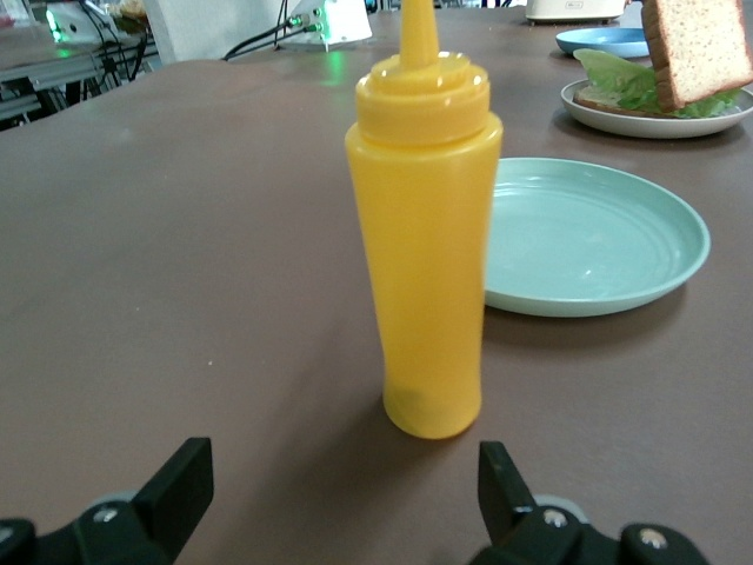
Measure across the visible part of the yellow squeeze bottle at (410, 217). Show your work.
Physical size ≈ 4.2 cm
Edge pixels: (358, 214), (489, 224)
Apparent size = sqrt((489 - 358)^2 + (224 - 214)^2) = 131 px
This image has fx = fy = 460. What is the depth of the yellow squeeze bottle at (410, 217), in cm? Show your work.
Depth = focal length * physical size / apparent size = 460 * 4.2 / 131 = 14.7 cm
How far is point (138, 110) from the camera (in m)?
0.701
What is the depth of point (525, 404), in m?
0.211
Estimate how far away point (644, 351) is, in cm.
23.2
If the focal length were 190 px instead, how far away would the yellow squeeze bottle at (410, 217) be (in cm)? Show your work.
Depth = focal length * physical size / apparent size = 190 * 4.2 / 131 = 6.1 cm
